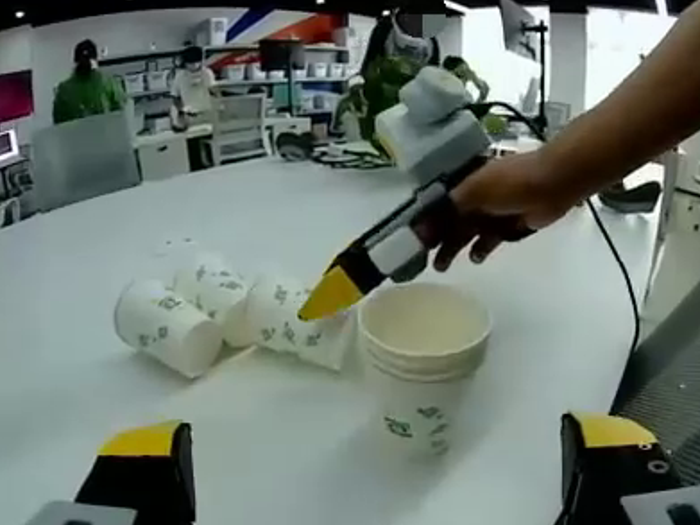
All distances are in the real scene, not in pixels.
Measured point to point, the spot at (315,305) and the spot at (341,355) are 7.2 centimeters apart.
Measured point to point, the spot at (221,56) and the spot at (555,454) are 596.4 centimeters apart.
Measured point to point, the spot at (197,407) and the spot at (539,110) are 231.2 centimeters apart.
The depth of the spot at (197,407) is 26.5 centimeters.
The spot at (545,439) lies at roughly 22.1 centimeters from the camera.
